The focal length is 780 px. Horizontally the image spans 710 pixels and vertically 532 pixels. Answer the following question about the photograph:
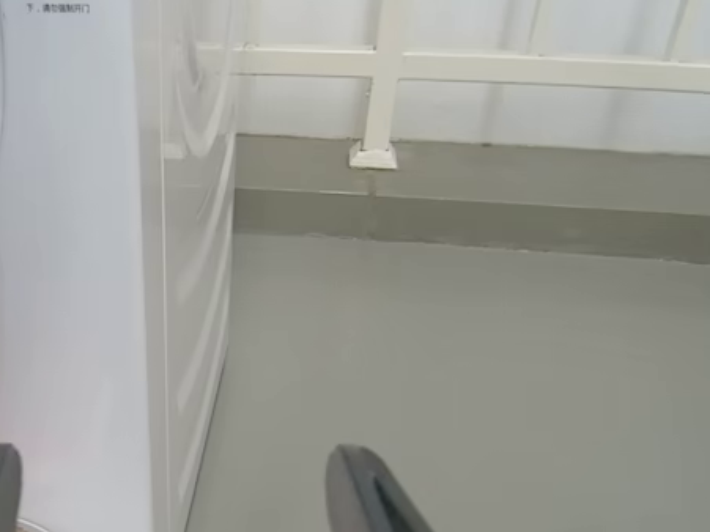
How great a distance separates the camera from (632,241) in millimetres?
1291

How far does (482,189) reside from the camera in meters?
1.303

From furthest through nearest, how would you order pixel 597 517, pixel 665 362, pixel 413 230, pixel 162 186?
pixel 413 230, pixel 665 362, pixel 597 517, pixel 162 186

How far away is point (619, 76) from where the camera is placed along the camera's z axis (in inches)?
52.96

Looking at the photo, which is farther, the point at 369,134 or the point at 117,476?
the point at 369,134

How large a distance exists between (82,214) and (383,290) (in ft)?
2.555

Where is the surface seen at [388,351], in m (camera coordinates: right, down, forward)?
(0.038, 0.106, 0.997)

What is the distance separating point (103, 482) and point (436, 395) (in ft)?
1.712

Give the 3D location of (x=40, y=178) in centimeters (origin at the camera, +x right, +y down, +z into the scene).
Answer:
(-15.6, -4.7, 37.7)

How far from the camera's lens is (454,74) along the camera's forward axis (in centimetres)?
132.7

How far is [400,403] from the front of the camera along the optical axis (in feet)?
2.956

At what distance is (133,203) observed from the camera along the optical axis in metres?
0.386

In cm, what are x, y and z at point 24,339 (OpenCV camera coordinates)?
(-18.8, 3.8, 41.8)

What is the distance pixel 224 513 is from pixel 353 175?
72.7 cm

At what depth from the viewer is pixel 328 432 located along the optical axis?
83.9 centimetres

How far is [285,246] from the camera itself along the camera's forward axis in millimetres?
1249

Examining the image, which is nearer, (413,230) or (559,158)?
(413,230)

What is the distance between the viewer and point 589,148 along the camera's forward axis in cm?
150.7

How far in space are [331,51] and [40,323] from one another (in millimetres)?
969

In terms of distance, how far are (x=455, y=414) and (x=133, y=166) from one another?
23.73 inches

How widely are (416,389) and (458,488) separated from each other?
17.0cm

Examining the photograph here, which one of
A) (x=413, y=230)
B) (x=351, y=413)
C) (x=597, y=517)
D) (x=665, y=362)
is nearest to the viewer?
(x=597, y=517)

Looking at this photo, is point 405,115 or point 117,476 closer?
point 117,476
